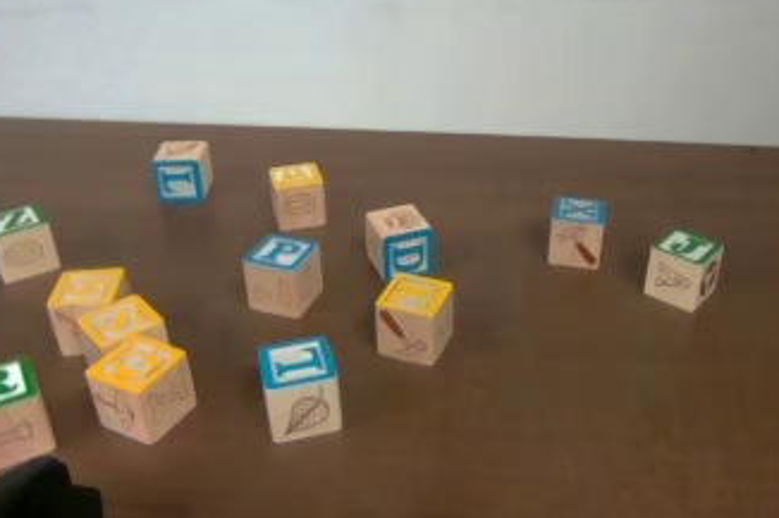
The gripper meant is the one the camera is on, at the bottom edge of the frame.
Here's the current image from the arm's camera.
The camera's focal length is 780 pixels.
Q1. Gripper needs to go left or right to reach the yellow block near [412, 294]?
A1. left

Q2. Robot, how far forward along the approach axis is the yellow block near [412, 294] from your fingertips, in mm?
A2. 256

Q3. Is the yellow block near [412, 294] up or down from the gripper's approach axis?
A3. down

